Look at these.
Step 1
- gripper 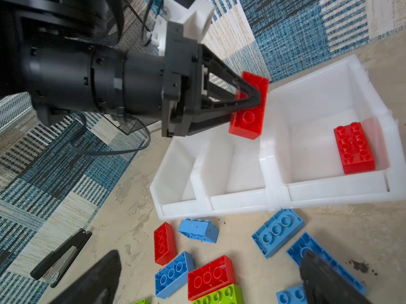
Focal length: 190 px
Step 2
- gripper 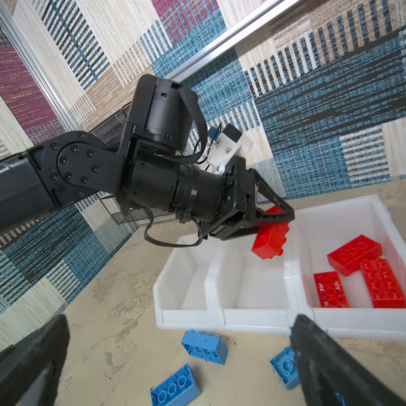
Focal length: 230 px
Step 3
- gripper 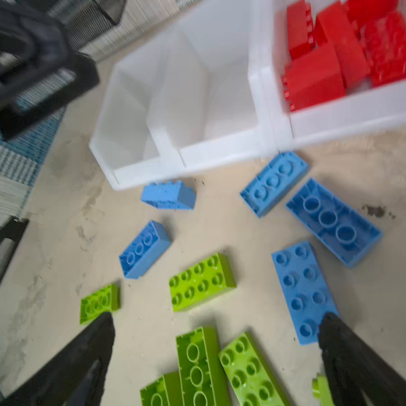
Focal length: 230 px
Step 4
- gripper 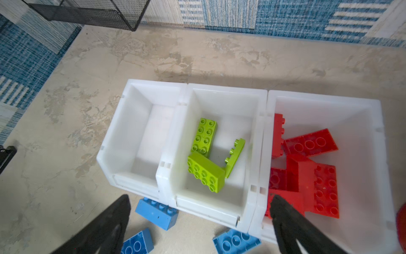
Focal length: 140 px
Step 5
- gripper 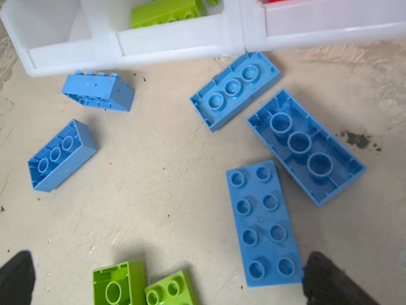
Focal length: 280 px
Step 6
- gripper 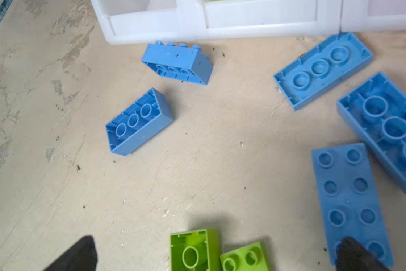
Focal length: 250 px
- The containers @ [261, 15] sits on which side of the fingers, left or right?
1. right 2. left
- 1.
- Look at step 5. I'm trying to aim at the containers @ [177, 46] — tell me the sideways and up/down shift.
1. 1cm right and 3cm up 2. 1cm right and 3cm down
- 1.
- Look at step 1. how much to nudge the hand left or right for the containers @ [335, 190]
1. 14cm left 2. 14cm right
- 2.
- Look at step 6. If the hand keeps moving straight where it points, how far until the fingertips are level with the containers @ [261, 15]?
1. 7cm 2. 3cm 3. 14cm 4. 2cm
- 3.
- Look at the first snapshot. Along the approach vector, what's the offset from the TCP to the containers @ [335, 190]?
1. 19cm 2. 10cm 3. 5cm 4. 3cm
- 2.
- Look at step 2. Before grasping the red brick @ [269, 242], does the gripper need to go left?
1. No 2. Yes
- 1.
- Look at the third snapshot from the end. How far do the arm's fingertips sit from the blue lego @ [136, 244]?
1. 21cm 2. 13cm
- 1.
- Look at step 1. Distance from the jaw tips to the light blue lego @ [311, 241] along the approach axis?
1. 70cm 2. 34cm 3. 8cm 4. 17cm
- 3.
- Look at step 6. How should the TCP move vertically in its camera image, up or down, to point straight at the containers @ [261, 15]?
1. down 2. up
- 2.
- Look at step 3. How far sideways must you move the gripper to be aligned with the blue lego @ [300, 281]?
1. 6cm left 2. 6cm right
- 2.
